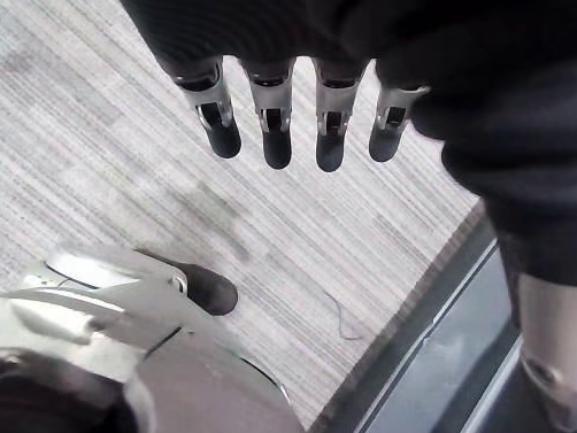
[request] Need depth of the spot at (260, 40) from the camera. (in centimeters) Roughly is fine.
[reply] approximately 9cm
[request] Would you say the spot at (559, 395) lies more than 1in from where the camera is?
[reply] yes
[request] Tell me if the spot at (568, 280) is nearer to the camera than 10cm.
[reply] yes
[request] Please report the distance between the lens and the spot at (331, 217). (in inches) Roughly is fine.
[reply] approximately 24in
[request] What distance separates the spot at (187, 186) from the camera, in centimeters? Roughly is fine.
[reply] approximately 57cm
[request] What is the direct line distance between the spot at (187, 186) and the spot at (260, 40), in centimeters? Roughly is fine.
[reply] approximately 51cm
